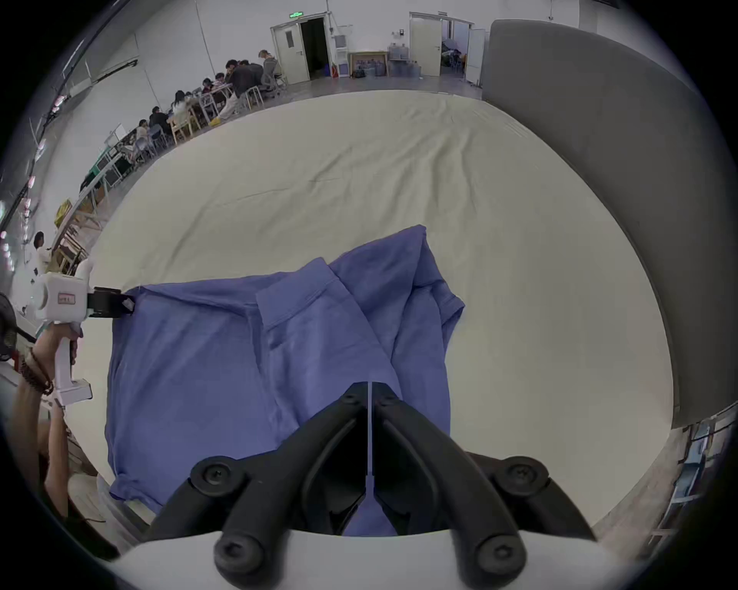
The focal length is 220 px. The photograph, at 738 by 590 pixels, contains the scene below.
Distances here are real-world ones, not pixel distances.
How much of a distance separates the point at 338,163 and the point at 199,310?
0.336m

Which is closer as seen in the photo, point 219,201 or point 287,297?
point 287,297

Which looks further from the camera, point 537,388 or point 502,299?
point 502,299

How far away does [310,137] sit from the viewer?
1.432 ft

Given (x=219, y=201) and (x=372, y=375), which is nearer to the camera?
(x=372, y=375)

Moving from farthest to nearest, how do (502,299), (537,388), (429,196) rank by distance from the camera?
(429,196) → (502,299) → (537,388)

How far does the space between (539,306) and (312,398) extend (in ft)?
0.908

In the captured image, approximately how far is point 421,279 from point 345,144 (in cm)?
36.7

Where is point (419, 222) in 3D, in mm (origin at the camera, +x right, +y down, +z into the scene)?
(67, -96, 274)

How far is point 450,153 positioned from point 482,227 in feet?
0.721

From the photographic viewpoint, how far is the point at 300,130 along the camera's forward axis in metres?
0.471

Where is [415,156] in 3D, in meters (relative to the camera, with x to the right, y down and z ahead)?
(0.090, -0.266, 0.359)

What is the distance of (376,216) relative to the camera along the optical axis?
0.282 m

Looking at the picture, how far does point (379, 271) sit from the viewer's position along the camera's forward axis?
0.750ft

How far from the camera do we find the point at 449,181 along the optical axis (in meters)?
0.318

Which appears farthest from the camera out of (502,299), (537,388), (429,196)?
(429,196)

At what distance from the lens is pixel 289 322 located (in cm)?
22.8

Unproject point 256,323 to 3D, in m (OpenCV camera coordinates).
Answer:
(-0.132, 0.033, 0.234)

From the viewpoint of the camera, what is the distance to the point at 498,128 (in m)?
0.468

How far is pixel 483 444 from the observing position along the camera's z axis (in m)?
0.154

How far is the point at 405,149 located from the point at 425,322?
0.361 metres

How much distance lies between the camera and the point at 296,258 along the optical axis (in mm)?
256

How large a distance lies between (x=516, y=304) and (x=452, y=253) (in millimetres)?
99
